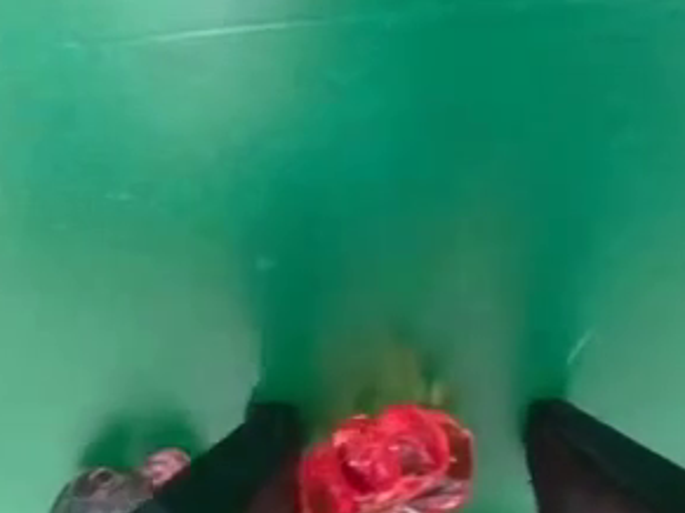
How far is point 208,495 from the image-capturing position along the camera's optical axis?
75 mm

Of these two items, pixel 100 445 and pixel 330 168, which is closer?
pixel 330 168

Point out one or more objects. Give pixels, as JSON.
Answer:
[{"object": "grey trinket", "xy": [97, 509]}]

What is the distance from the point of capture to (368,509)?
0.307 feet

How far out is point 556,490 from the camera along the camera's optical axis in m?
0.091

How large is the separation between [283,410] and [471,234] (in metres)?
0.034

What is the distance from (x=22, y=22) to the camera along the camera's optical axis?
3.42 inches

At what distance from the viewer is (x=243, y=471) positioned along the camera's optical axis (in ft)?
0.264

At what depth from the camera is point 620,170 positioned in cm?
9.1

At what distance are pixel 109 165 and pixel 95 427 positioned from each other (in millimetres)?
42

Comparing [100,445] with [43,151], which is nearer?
[43,151]

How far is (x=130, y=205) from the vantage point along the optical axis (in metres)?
0.095

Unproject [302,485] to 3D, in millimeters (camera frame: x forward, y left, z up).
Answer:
(95, 5, -29)

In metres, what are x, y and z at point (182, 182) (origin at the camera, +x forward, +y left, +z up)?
(0.094, 0.020, 0.009)

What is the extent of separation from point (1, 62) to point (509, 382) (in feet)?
0.249

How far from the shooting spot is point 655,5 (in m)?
0.083

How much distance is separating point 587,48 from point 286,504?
61 millimetres
